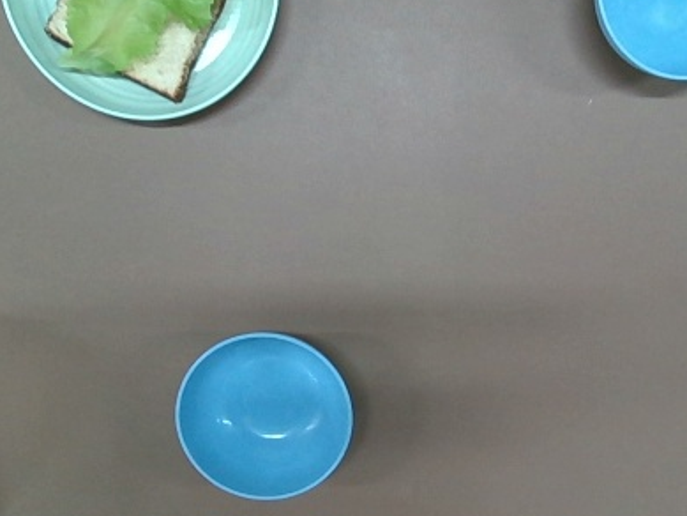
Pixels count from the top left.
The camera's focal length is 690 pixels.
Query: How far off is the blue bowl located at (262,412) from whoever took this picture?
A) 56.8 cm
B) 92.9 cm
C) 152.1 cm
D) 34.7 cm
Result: A)
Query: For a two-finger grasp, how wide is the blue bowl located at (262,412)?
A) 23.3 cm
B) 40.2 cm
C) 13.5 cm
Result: C)
